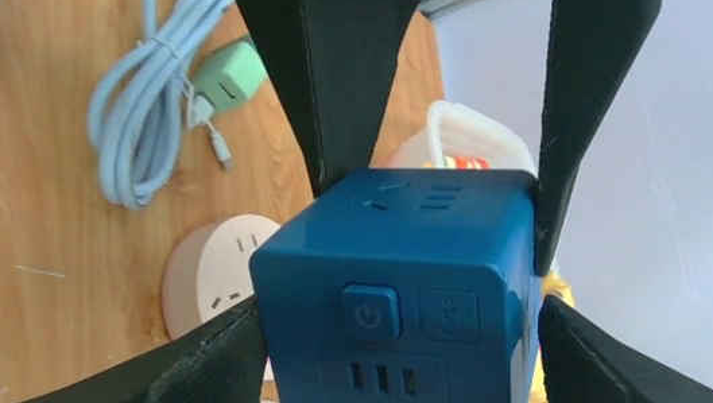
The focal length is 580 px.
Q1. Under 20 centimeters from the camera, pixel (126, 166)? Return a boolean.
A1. False

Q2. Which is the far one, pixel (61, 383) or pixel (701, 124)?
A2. Pixel (701, 124).

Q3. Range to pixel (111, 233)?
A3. Around 31.9 centimeters.

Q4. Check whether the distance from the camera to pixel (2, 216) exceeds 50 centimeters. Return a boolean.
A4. False

